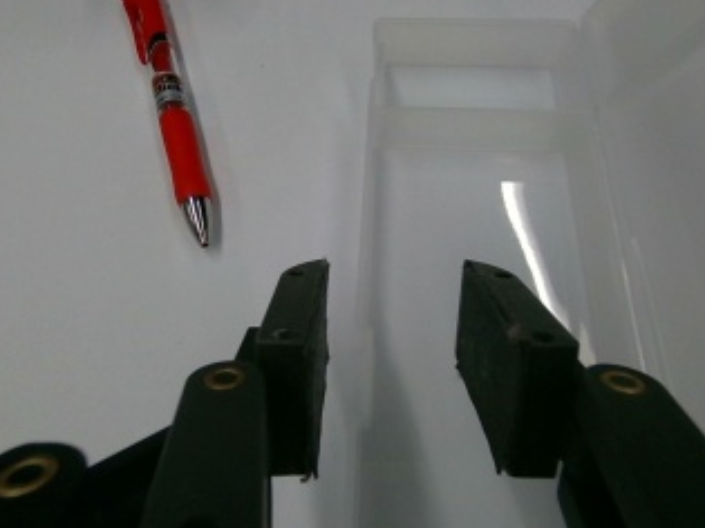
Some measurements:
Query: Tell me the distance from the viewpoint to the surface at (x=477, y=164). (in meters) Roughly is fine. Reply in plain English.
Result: Looks like 0.17 m.
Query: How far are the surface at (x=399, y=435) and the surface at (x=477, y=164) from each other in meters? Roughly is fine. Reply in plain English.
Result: About 0.09 m.
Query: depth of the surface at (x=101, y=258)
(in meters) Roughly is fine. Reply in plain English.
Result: Somewhere near 0.16 m.
